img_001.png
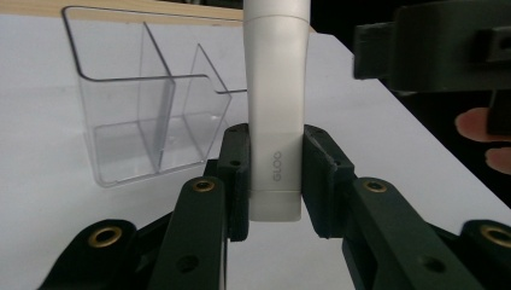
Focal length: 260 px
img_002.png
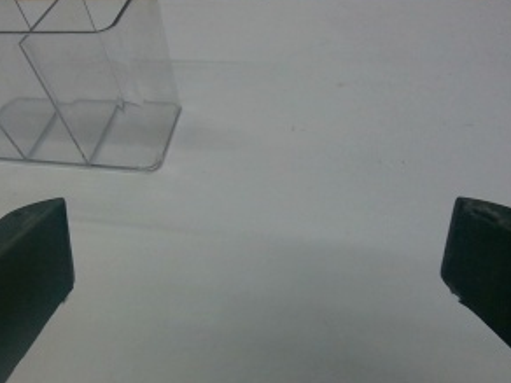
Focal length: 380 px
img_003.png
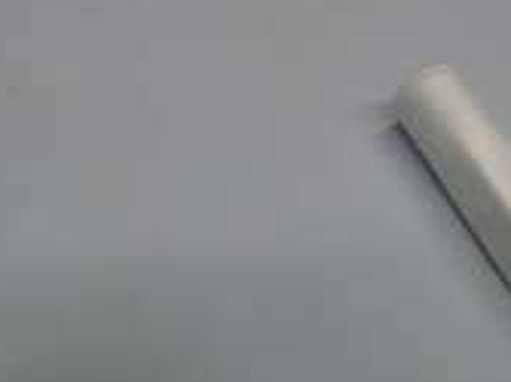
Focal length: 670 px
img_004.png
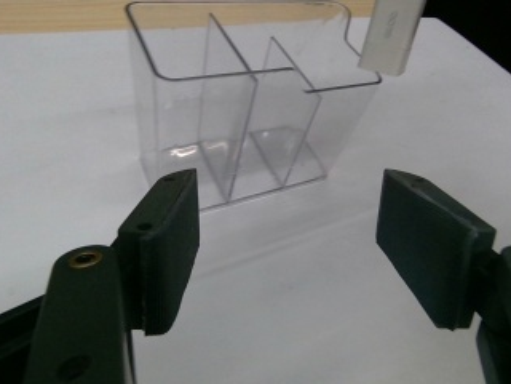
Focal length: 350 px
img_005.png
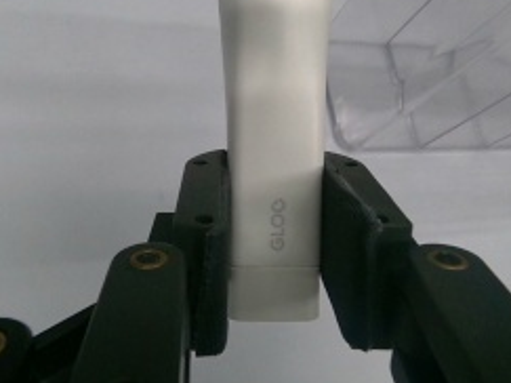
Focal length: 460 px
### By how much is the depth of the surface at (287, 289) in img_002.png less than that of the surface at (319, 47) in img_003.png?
0.097 meters

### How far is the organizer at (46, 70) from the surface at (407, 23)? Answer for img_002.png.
Approximately 0.256 meters

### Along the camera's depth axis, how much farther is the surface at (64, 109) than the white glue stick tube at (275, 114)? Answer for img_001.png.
Approximately 0.133 meters

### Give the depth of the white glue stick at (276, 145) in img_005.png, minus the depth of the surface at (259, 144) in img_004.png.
-0.108 meters

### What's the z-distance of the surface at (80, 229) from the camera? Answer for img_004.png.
Approximately 0.200 meters

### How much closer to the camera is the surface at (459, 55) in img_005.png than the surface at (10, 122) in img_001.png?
0.051 meters

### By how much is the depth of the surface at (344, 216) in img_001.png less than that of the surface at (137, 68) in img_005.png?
0.112 meters

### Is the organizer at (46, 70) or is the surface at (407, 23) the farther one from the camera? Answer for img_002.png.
The surface at (407, 23)

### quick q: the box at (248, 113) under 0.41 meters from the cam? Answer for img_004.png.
Yes

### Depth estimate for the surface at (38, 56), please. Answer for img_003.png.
Approximately 0.238 meters

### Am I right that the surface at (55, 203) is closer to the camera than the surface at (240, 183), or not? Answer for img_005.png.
No

